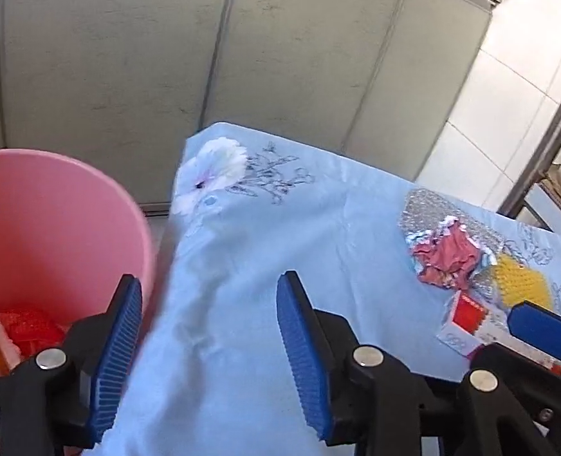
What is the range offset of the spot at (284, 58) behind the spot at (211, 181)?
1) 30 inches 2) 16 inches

2) 16 inches

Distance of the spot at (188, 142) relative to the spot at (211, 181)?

4 inches.

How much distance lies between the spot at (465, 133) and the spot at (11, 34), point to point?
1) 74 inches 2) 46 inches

2) 46 inches

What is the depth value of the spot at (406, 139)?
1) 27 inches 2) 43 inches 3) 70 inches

2) 43 inches

